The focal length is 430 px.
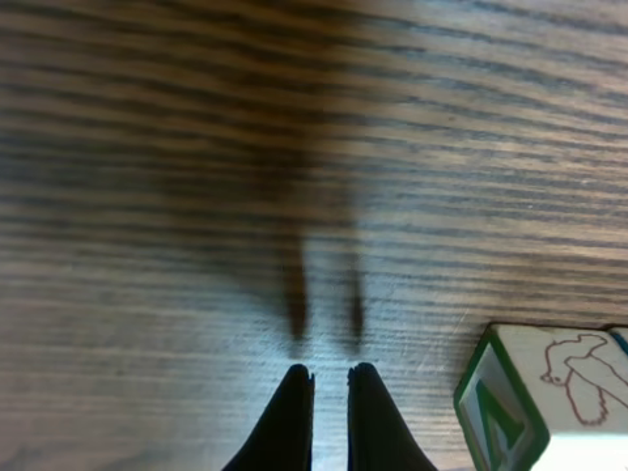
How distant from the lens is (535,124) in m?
0.07

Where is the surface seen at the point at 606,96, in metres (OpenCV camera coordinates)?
(0.050, -0.024, 0.070)

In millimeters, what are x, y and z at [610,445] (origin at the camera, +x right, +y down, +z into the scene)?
(53, 38, 74)

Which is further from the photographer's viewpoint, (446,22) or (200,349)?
(200,349)

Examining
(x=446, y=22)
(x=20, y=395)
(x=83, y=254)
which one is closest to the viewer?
(x=446, y=22)

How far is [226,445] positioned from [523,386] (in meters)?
0.08

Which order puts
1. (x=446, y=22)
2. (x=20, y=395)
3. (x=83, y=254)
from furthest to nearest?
(x=20, y=395), (x=83, y=254), (x=446, y=22)

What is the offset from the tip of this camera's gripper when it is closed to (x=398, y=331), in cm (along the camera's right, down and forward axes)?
(1.8, -1.2, 0.3)

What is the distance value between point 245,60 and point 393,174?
3.2 centimetres

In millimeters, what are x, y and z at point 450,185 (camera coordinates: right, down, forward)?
(26, -9, 79)

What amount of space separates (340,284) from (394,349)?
24 mm

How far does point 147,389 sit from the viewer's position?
107 mm

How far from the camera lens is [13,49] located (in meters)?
0.07

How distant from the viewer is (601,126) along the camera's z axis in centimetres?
7.3

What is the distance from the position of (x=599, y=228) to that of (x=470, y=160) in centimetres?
3.3

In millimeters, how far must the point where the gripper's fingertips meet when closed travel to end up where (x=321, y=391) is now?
15

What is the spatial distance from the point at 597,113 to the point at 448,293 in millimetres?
44

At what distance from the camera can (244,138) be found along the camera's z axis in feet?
0.24

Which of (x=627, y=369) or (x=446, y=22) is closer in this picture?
(x=446, y=22)

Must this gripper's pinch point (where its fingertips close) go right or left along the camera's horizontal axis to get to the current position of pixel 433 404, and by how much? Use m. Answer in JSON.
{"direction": "right", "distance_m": 0.031}

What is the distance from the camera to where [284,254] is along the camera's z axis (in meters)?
0.09

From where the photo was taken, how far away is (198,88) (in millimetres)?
68

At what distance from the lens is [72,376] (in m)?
0.10

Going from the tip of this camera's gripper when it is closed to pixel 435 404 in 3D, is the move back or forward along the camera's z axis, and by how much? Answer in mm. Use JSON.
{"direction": "forward", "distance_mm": 18}

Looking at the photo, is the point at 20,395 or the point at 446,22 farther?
the point at 20,395

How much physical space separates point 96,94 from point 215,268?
38 millimetres

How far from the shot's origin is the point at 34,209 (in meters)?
0.08
